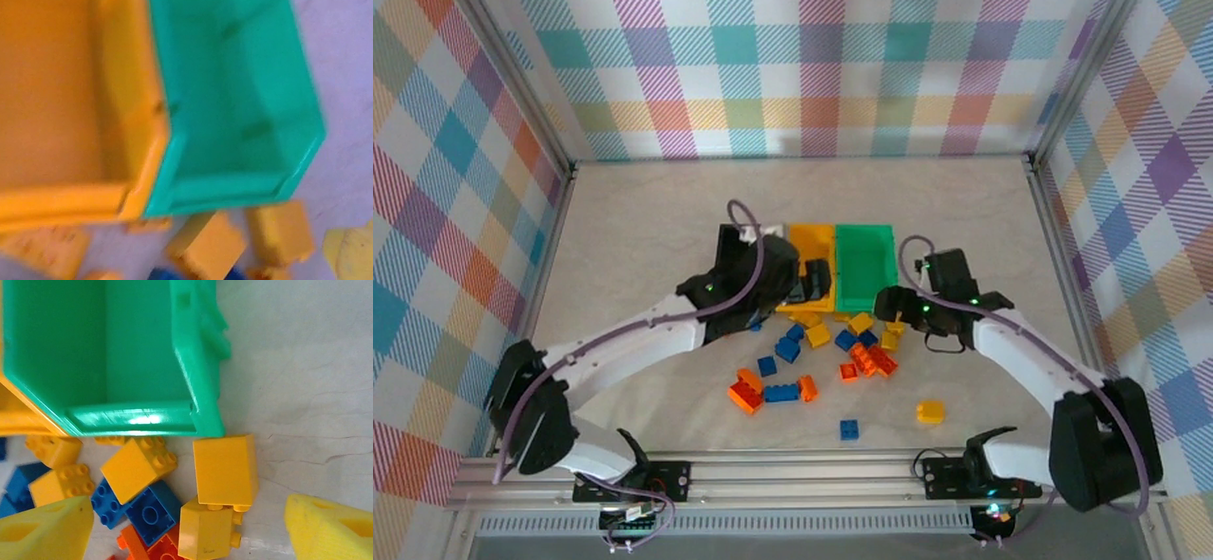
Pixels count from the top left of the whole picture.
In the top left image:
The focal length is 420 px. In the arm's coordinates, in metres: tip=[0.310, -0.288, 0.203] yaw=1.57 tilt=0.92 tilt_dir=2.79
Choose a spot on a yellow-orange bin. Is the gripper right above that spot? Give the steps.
Yellow-orange bin: at (26, 84)
Where the gripper would land: (2, 259)
Error right in the image ≈ 0.004 m
Error up in the image ≈ 0.112 m
Image right, in the arm's axes = (cos(yaw), sin(yaw)) = (cos(1.57), sin(1.57)) = (0.001, 1.000)
Image up, in the arm's axes = (-sin(yaw), cos(yaw)) = (-1.000, 0.001)
Move = error right × image right + error up × image up = 0.004 × (0.001, 1.000) + 0.112 × (-1.000, 0.001) = (-0.112, 0.004) m
New position = tip + move = (0.310, -0.288) + (-0.112, 0.004) = (0.198, -0.284) m
Length of the move = √((-0.112)² + 0.004²) = 0.112 m
Lined up (within 0.02 m)? 0.112 ≥ 0.02, so no
